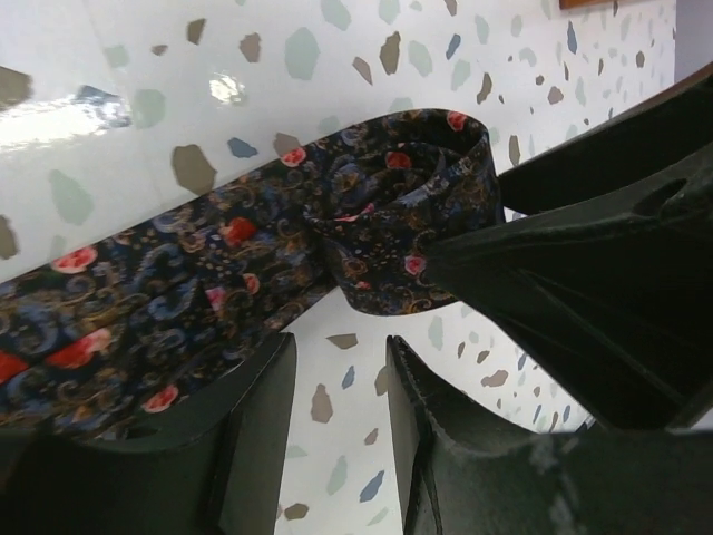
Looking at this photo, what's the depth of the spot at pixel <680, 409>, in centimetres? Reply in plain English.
The spot at pixel <680, 409> appears at a camera distance of 9.4 cm.

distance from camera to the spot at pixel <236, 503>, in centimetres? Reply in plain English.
From where the picture was taken, the spot at pixel <236, 503> is about 7.5 cm away.

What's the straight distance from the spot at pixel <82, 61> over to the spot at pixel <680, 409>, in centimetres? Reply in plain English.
The Euclidean distance from the spot at pixel <82, 61> to the spot at pixel <680, 409> measures 18.5 cm.

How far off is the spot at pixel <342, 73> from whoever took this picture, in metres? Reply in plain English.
The camera sees the spot at pixel <342, 73> at a depth of 0.189 m.

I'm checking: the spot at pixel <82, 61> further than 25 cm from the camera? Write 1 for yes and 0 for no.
0

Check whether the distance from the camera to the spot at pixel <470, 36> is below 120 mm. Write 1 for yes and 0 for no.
0

